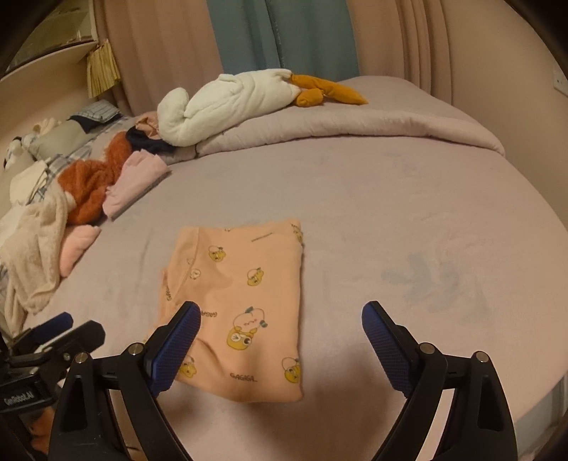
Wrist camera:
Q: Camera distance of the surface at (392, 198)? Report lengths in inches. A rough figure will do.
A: 14 inches
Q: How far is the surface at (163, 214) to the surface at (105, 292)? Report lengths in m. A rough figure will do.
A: 0.23 meters
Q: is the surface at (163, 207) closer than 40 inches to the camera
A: yes
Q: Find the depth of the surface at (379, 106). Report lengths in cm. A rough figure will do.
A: 63 centimeters
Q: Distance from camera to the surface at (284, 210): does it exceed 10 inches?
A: yes
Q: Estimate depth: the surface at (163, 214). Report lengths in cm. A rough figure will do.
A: 47 centimeters
